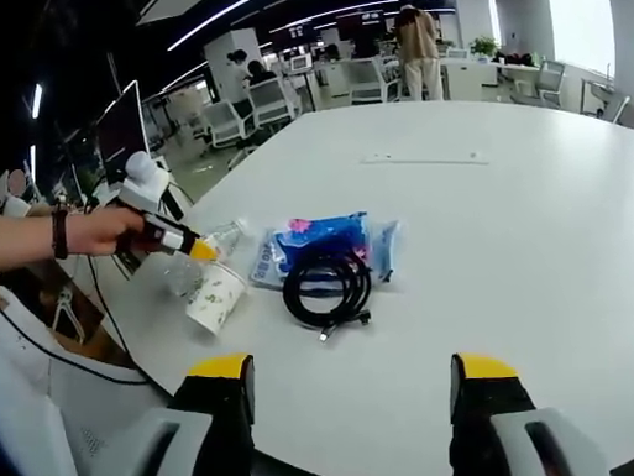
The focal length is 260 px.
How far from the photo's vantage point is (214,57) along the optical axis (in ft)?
14.629

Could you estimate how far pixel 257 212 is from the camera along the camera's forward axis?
1.759ft

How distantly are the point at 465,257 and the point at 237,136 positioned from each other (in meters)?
3.046

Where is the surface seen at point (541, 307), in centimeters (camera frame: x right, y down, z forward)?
(25.0, 7.9, 20.4)

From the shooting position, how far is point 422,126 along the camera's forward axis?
682mm

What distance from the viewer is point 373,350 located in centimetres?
24.7

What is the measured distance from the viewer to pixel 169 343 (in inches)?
12.86

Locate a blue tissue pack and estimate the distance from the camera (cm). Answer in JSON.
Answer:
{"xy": [323, 239], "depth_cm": 34.5}

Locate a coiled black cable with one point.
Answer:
(329, 283)

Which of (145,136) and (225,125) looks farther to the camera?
(225,125)

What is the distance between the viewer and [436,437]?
0.158 m

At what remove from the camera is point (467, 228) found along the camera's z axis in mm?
334

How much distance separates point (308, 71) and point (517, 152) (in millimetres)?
3433

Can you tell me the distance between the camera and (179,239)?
33.8 centimetres

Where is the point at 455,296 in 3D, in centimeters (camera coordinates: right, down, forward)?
(15.7, 6.7, 26.3)

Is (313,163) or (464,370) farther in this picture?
(313,163)

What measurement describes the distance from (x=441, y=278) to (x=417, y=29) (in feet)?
8.795

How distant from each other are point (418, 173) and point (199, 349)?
1.614 feet

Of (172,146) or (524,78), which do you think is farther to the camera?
(172,146)
